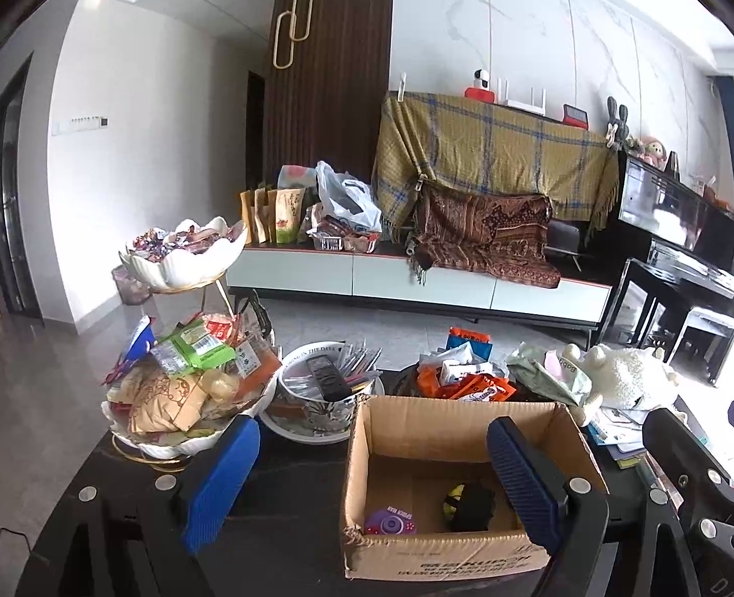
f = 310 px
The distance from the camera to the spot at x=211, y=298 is 1.8m.
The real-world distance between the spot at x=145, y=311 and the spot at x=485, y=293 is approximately 2.1m.
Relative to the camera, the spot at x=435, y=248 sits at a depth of 1.4m.
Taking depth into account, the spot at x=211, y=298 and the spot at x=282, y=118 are 1.2m apart.
